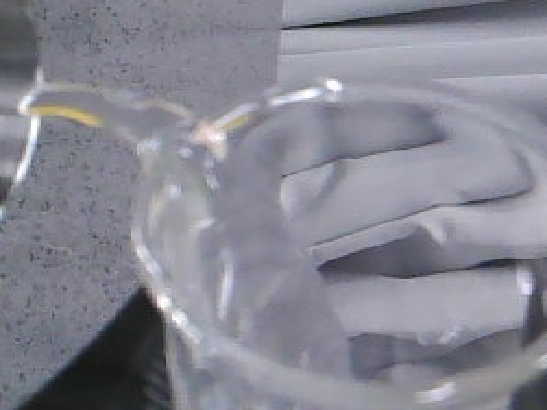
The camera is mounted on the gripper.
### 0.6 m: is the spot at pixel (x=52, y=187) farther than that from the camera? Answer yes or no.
No

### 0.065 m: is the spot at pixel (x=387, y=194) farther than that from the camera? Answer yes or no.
Yes

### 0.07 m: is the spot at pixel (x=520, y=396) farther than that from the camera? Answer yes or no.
Yes

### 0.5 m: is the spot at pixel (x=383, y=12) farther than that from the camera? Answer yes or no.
Yes

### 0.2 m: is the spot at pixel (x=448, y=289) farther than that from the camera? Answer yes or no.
No

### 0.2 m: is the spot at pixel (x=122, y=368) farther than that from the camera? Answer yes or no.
No

